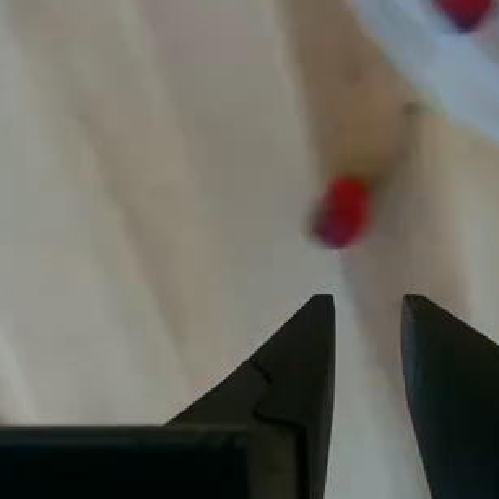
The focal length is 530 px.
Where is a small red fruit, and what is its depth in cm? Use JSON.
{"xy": [338, 212], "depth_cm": 17.5}
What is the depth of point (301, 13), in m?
0.165
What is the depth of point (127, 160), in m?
0.180
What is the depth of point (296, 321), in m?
0.089
